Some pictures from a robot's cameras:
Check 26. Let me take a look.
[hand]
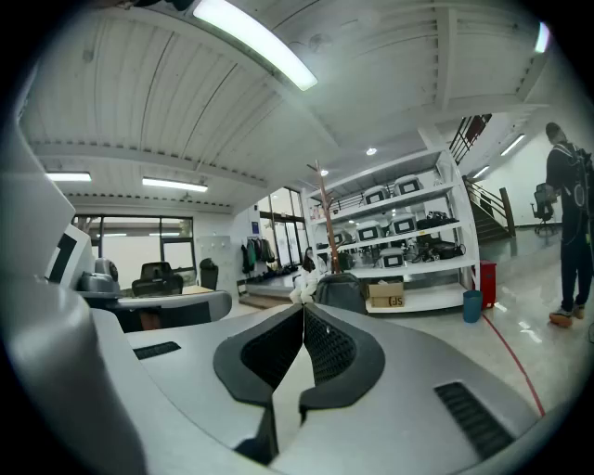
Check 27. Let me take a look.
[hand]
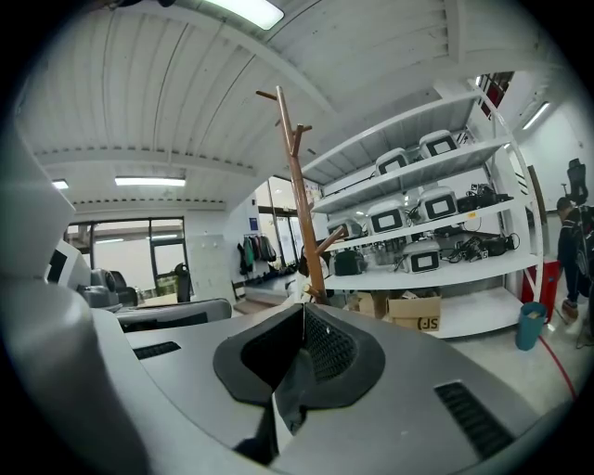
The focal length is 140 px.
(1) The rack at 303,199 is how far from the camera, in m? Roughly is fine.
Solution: 0.4
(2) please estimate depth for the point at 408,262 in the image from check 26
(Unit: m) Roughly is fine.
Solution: 1.6
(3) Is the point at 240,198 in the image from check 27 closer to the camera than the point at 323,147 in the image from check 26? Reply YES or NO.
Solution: NO
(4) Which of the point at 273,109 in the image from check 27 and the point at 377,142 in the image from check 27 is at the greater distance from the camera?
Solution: point at 273,109 in the image from check 27
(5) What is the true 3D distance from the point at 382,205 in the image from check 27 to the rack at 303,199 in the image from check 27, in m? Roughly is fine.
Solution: 0.9
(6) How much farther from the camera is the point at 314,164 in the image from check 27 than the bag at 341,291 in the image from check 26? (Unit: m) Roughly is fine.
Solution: 0.5
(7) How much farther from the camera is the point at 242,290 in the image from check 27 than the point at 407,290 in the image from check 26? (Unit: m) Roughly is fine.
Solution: 2.0
